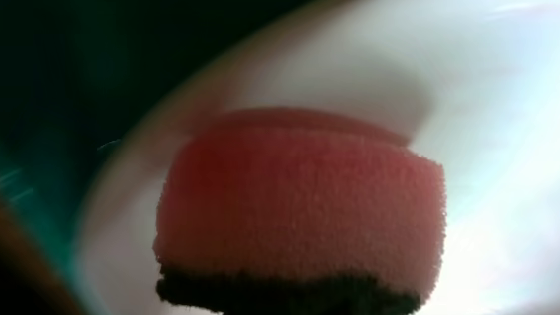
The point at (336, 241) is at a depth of 6.4 cm.
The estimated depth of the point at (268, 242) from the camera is 6.3 cm.
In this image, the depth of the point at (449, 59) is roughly 7.1 cm.
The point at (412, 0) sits 6.1 cm from the camera.
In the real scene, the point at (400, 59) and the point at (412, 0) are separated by 1.2 cm, point to point.
